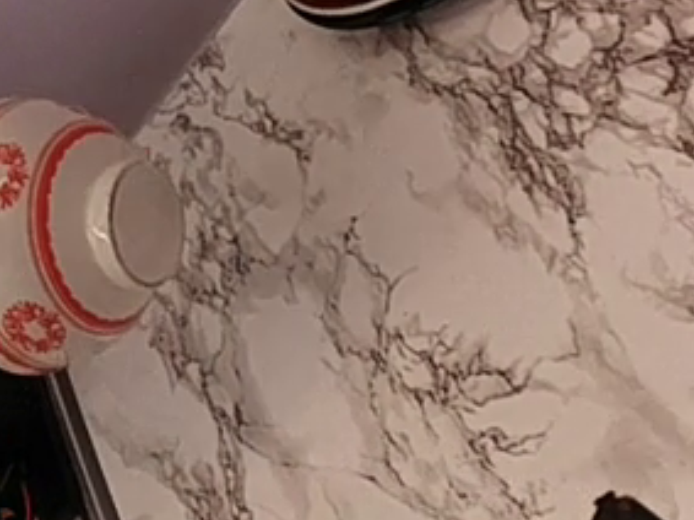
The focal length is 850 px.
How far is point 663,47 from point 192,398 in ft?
1.033

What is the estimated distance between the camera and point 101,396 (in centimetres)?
53.8

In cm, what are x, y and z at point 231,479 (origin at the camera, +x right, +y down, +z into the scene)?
(-5.8, 11.7, 43.7)

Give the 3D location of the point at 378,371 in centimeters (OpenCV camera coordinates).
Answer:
(1.6, 5.3, 40.6)

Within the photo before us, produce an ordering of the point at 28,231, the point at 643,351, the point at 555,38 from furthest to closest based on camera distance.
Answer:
1. the point at 555,38
2. the point at 643,351
3. the point at 28,231

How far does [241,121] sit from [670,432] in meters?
0.358

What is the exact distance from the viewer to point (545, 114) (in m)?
0.400

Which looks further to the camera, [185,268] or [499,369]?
[185,268]

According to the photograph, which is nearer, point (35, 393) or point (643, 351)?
point (643, 351)

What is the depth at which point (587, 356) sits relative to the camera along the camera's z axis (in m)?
0.340

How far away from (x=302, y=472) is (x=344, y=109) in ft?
0.696

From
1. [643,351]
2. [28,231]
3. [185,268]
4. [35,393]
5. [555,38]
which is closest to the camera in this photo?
[28,231]

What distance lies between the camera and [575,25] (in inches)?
15.97

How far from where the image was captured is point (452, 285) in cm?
39.9

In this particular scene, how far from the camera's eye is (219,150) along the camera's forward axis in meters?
0.562

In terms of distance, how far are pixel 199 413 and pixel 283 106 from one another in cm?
20.0

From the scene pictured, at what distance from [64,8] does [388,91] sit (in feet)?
1.001

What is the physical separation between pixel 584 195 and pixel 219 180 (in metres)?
0.263

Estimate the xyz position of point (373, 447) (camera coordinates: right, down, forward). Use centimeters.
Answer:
(1.4, 8.7, 39.0)

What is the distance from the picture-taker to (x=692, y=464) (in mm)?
295

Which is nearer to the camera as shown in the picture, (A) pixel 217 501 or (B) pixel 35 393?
(A) pixel 217 501

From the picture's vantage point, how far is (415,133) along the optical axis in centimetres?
45.1

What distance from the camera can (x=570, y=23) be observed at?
1.342 feet
